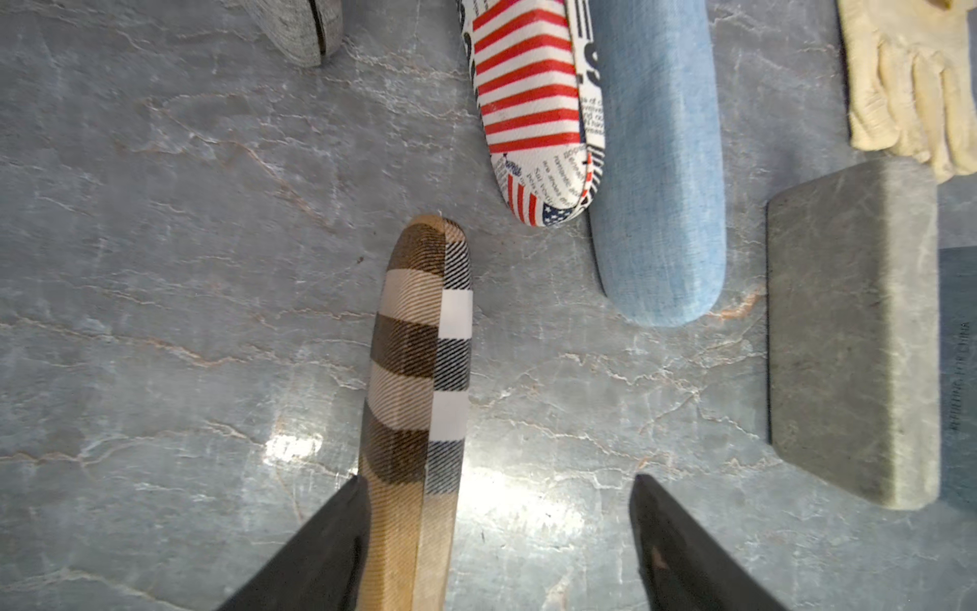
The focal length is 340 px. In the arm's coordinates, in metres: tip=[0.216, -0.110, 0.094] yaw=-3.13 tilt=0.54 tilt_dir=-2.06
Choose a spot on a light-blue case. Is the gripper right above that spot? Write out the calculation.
Light-blue case: at (660, 185)
Where the gripper would land: (470, 454)
Offset right in the picture ≈ 0.081 m
Offset up in the picture ≈ 0.094 m
Picture right, in the arm's axes = (cos(yaw), sin(yaw)) = (cos(-3.13), sin(-3.13)) = (-1.000, -0.012)
Picture up, in the arm's axes = (-sin(yaw), cos(yaw)) = (0.012, -1.000)
Move = offset right × picture right + offset up × picture up = 0.081 × (-1.000, -0.012) + 0.094 × (0.012, -1.000) = (-0.080, -0.095) m
Goal = tip + move = (0.216, -0.110) + (-0.080, -0.095) = (0.136, -0.205) m
Length of the move = √((-0.080)² + (-0.095)²) = 0.124 m
Lined up (within 0.02 m)? 0.124 ≥ 0.02, so no
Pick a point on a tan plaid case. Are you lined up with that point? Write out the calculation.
Tan plaid case: at (418, 370)
Where the gripper would land: (470, 454)
Offset right in the picture ≈ -0.018 m
Offset up in the picture ≈ 0.029 m
Picture right, in the arm's axes = (cos(yaw), sin(yaw)) = (cos(-3.13), sin(-3.13)) = (-1.000, -0.012)
Picture up, in the arm's axes = (-sin(yaw), cos(yaw)) = (0.012, -1.000)
Move = offset right × picture right + offset up × picture up = -0.018 × (-1.000, -0.012) + 0.029 × (0.012, -1.000) = (0.018, -0.029) m
Goal = tip + move = (0.216, -0.110) + (0.018, -0.029) = (0.234, -0.139) m
Length of the move = √(0.018² + (-0.029)²) = 0.034 m
Lined up (within 0.02 m)? 0.034 ≥ 0.02, so no
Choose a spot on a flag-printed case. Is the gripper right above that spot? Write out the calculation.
Flag-printed case: at (535, 105)
Where the gripper would land: (470, 454)
Offset right in the picture ≈ 0.027 m
Offset up in the picture ≈ 0.120 m
Picture right, in the arm's axes = (cos(yaw), sin(yaw)) = (cos(-3.13), sin(-3.13)) = (-1.000, -0.012)
Picture up, in the arm's axes = (-sin(yaw), cos(yaw)) = (0.012, -1.000)
Move = offset right × picture right + offset up × picture up = 0.027 × (-1.000, -0.012) + 0.120 × (0.012, -1.000) = (-0.026, -0.120) m
Goal = tip + move = (0.216, -0.110) + (-0.026, -0.120) = (0.190, -0.230) m
Length of the move = √((-0.026)² + (-0.120)²) = 0.123 m
Lined up (within 0.02 m)? 0.123 ≥ 0.02, so no
